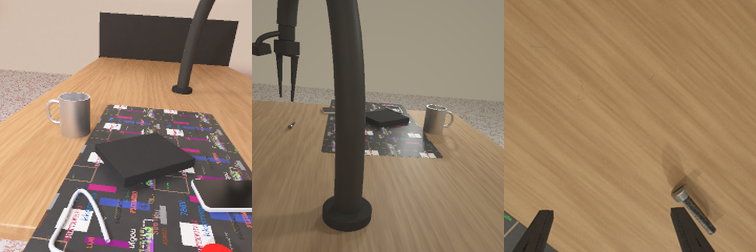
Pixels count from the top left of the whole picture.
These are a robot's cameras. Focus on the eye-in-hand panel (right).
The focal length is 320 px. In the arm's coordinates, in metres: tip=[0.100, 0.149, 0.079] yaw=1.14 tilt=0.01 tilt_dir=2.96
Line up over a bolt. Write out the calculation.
Bolt: at (692, 207)
Going straight down, the gripper lands at: (611, 132)
Error right in the picture ≈ 0.064 m
Error up in the picture ≈ -0.061 m
Picture right, in the arm's axes = (cos(yaw), sin(yaw)) = (cos(1.14), sin(1.14)) = (0.418, 0.909)
Picture up, in the arm's axes = (-sin(yaw), cos(yaw)) = (-0.909, 0.418)
Move = error right × picture right + error up × picture up = 0.064 × (0.418, 0.909) + (-0.061) × (-0.909, 0.418) = (0.082, 0.033) m
Target = tip + move = (0.100, 0.149) + (0.082, 0.033) = (0.182, 0.182) m
Length of the move = √(0.082² + 0.033²) = 0.088 m
Lined up already (within 0.02 m)? 0.088 ≥ 0.02, so no
